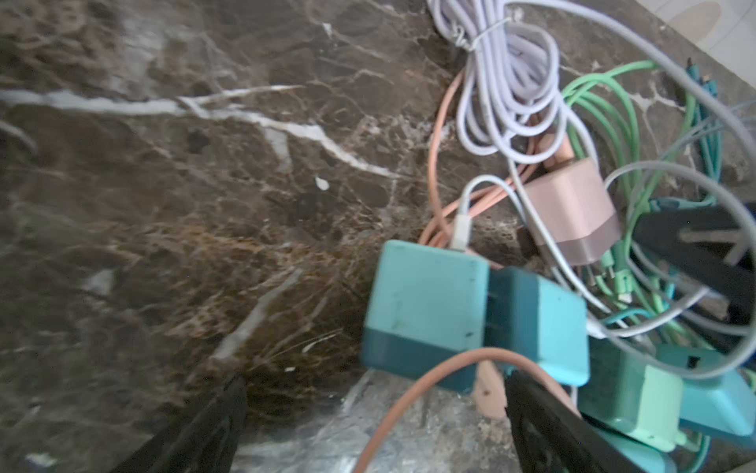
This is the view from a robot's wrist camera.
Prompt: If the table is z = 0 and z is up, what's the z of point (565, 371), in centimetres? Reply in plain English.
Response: Its height is 3.8cm.

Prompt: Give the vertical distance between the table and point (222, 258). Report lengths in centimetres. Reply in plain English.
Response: It's 0.0cm up.

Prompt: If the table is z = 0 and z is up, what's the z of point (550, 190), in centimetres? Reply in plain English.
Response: Its height is 1.8cm.

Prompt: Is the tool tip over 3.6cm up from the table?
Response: nope

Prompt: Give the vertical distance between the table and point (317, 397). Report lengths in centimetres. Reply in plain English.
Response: It's 0.0cm up.

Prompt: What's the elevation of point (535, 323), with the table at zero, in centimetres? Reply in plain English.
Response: Its height is 3.8cm.

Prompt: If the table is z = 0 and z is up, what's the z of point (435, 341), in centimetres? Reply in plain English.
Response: Its height is 3.4cm.

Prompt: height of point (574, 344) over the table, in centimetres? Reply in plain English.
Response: It's 3.7cm up.

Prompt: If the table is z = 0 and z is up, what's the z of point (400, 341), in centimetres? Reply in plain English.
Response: It's 2.8cm up.

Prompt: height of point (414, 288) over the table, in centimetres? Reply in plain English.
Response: Its height is 2.8cm.

